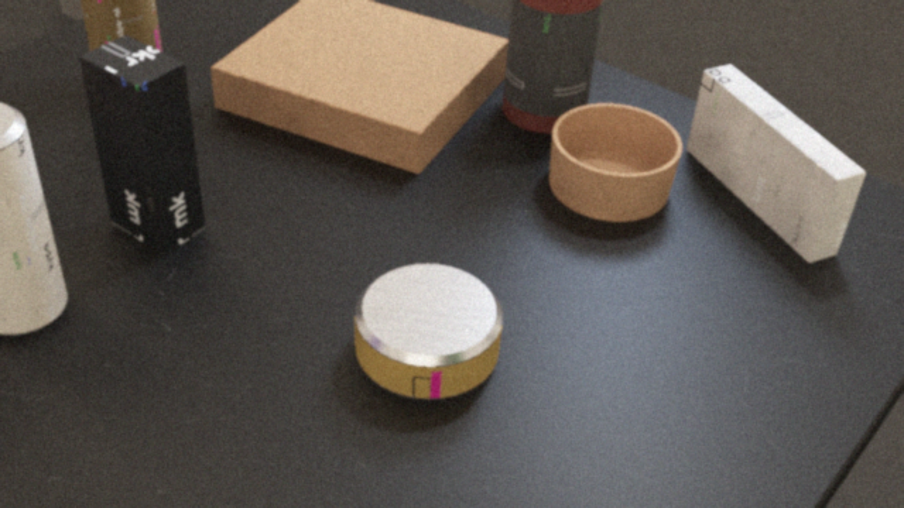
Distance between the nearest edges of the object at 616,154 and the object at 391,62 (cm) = 8.0
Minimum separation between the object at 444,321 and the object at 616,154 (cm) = 13.0
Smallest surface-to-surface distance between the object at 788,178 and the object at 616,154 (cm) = 3.4
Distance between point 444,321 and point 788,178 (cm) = 26.8
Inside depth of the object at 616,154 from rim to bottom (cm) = 3.8
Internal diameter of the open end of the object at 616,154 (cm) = 8.4
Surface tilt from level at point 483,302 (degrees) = 0
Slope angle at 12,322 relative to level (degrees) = 90
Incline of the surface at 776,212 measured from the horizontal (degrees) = 90
